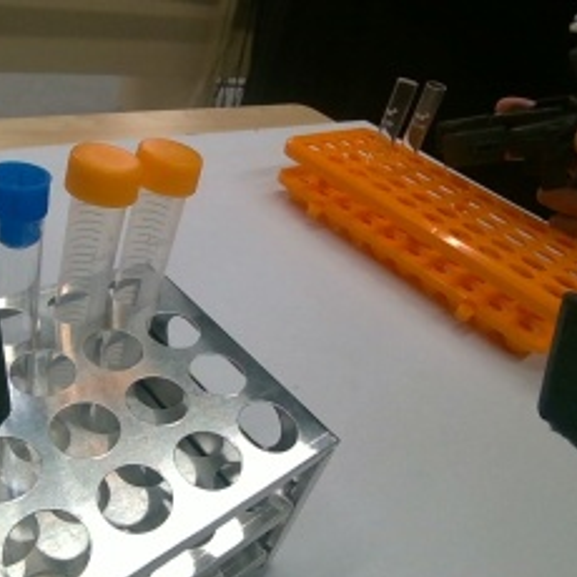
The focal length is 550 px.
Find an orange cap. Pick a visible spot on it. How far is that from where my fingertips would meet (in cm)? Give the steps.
Where the fingertips would meet: pixel (261, 337), depth ≈ 11.4 cm
Orange cap: pixel (104, 179), depth ≈ 14.8 cm
Forward = object depth − fingertip depth = 14.8 − 11.4 = 3.4 cm
Right of the fingertips ≈ -4.0 cm
Down from the fingertips ≈ -4.1 cm
Straight-line distance = √(forward² + right² + down²) = √(3.4² + (-4.0)² + (-4.1)²) = 6.7 cm
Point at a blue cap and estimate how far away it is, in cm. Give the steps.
Position in the image: (18, 181)
Opposite edges: (17, 161), (17, 247)
Size in pixels = 247 − 161 = 86 px
True size ≈ 2.3 cm
Depth = focal length × true size / size in pixels = 550 × 2.3 / 86 = 14.7 cm
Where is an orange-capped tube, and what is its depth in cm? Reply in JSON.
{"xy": [169, 159], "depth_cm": 16.4}
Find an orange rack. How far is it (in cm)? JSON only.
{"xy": [472, 249], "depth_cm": 35.3}
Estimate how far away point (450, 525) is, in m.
0.239
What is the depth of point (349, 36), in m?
1.370
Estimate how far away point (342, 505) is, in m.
0.234
